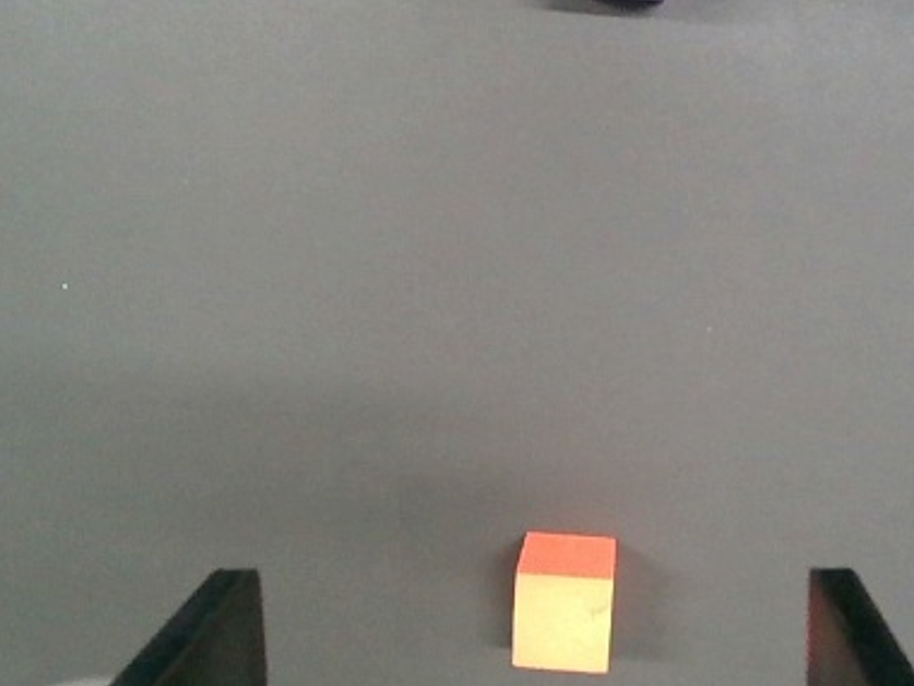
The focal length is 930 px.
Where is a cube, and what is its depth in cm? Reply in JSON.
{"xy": [564, 581], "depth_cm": 57.3}
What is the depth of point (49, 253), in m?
0.621
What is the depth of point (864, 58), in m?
0.575
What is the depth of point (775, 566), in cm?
62.4
